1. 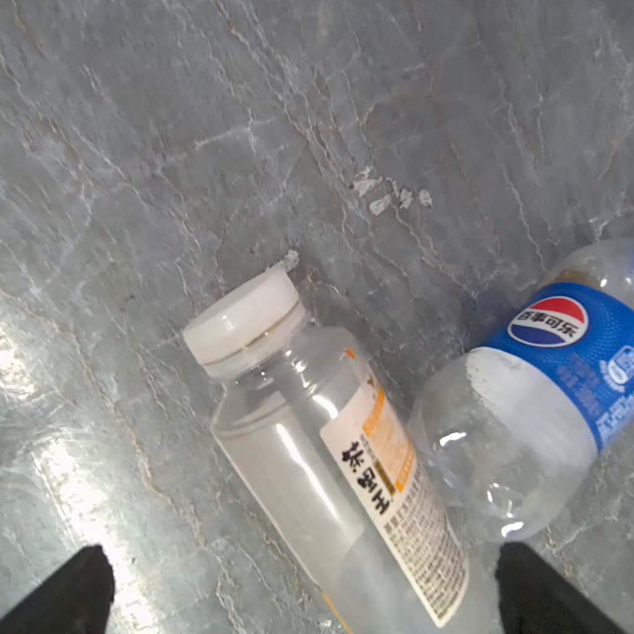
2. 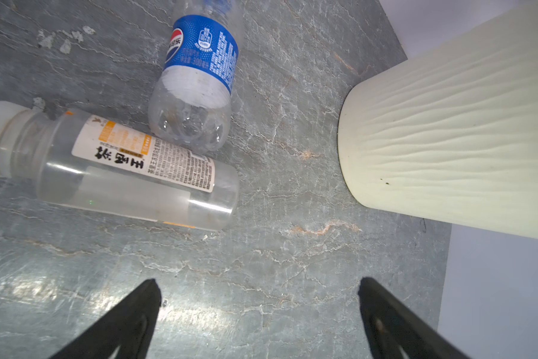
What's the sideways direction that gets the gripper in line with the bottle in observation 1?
right
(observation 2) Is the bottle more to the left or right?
left
